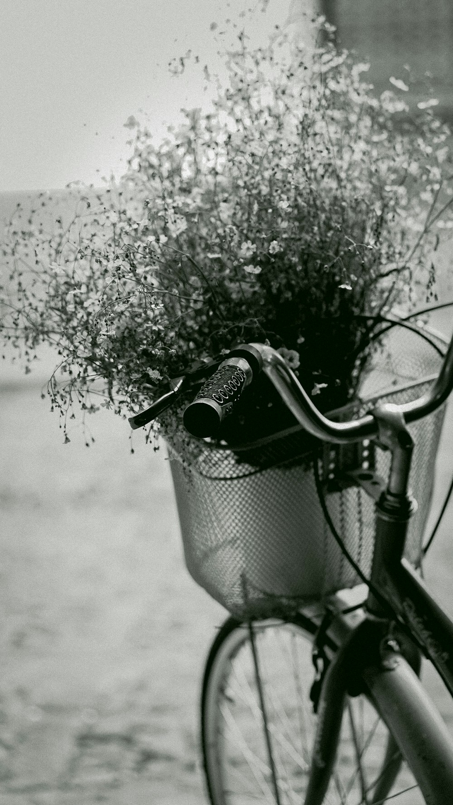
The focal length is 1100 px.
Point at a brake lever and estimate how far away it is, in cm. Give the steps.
Position in the image: (172, 395)
Endpoints: (131, 427), (219, 361)
Size in pixels = √((219 − 131)² + (427 − 361)²) = 110 px
Real size ≈ 10.0 cm
Depth = focal length × real size / size in pixels = 1100 × 10.0 / 110 = 100.0 cm
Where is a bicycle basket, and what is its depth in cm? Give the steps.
Position in the image: (282, 502)
Endpoints: (197, 582), (439, 367)
Size in pixels = √((439 − 197)² + (582 − 367)²) = 324 px
Real size ≈ 35.5 cm
Depth = focal length × real size / size in pixels = 1100 × 35.5 / 324 = 120.5 cm
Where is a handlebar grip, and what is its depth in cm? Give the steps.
Position in the image: (222, 391)
Endpoints: (190, 433), (254, 348)
Size in pixels = √((254 − 190)² + (433 − 348)²) = 106 px
Real size ≈ 9.1 cm
Depth = focal length × real size / size in pixels = 1100 × 9.1 / 106 = 94.4 cm
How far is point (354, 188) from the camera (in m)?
1.156
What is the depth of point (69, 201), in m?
1.148
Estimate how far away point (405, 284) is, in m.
1.184
